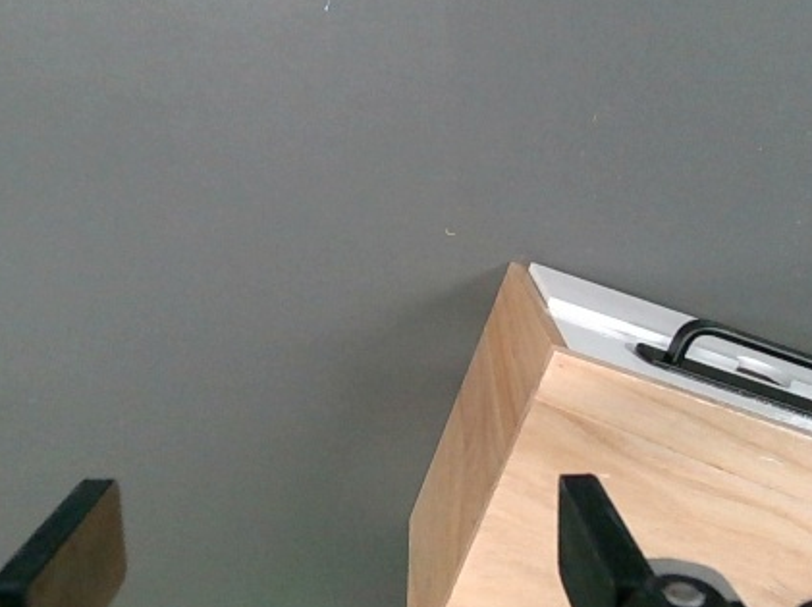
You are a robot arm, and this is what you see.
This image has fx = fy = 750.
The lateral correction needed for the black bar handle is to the right.
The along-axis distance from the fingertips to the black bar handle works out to 30 cm.
